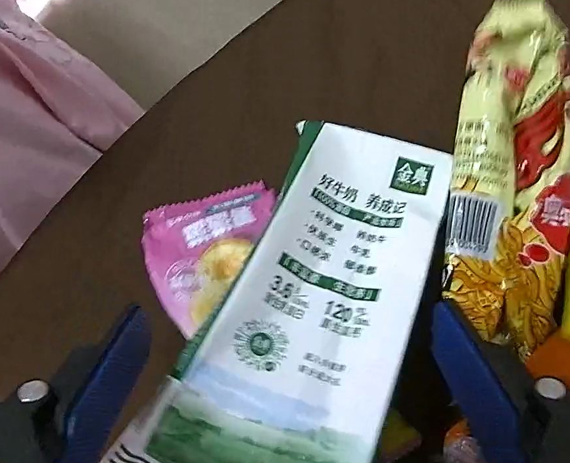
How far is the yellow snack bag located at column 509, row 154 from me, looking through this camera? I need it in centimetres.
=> Around 11.3 cm.
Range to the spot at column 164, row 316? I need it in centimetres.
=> Around 16.4 cm.
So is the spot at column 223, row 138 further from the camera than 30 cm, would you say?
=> No.
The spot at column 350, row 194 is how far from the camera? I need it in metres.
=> Around 0.133 m.
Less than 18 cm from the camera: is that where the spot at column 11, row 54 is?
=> No.
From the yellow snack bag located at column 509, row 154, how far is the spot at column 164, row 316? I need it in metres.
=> Around 0.147 m.
